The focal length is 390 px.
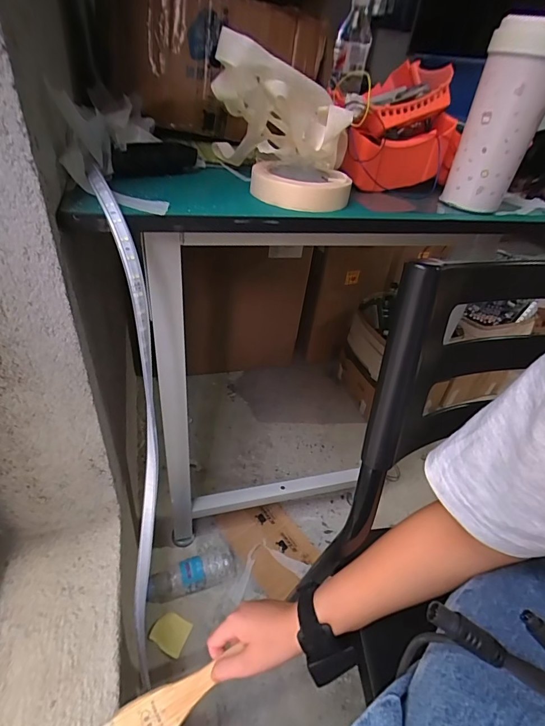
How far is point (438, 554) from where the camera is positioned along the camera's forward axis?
0.321 metres

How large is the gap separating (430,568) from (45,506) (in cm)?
47.4

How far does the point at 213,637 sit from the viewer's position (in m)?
0.416

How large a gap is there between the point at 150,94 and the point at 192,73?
0.070 metres

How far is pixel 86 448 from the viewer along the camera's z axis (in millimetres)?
482

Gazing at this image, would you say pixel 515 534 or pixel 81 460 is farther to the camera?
pixel 81 460

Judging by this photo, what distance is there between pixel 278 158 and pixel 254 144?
8.2cm

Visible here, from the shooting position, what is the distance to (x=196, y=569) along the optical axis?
773 millimetres

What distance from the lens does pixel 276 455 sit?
3.533 ft

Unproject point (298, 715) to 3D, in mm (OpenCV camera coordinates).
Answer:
(44, 594, 656)

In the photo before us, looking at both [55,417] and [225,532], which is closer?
[55,417]

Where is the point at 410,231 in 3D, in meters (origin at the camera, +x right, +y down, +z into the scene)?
(0.157, -0.151, 0.444)

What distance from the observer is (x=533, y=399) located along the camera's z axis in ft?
0.753

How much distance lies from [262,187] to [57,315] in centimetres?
24.8

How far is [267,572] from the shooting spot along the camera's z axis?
82.8 cm

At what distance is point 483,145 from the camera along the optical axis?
1.428 feet

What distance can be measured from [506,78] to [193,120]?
1.361ft

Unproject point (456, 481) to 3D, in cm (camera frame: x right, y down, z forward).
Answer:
(12.8, 8.3, 27.2)

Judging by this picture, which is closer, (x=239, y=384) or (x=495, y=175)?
(x=495, y=175)

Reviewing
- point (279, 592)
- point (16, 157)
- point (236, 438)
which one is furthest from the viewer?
point (236, 438)

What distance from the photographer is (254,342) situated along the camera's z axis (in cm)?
129.0

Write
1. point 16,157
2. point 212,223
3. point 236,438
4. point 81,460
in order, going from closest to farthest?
1. point 16,157
2. point 212,223
3. point 81,460
4. point 236,438

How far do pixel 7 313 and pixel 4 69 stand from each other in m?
0.189
